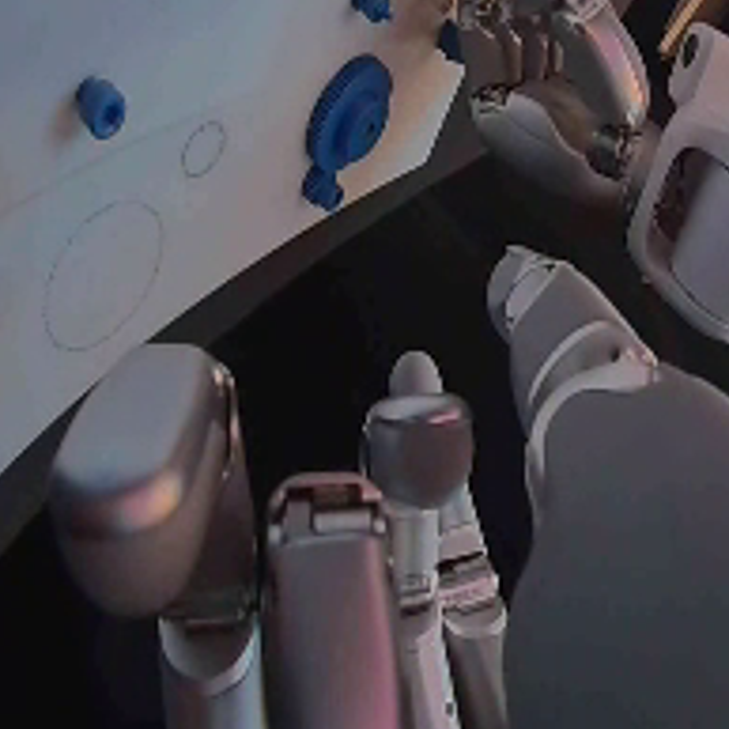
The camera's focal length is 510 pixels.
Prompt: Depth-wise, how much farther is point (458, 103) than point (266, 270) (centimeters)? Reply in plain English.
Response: About 7.0 cm.

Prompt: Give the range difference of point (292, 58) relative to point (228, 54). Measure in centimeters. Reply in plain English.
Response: by 3.9 cm

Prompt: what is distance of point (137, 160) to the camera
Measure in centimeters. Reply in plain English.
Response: About 20.8 cm.

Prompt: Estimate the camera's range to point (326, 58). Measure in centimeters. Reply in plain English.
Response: Roughly 26.6 cm.

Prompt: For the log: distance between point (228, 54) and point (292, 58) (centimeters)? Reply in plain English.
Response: It comes to 4.7 cm.

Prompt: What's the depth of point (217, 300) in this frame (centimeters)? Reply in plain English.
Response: That's 33.8 cm.

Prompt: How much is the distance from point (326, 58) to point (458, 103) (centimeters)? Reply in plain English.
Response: Straight line: 20.9 cm.

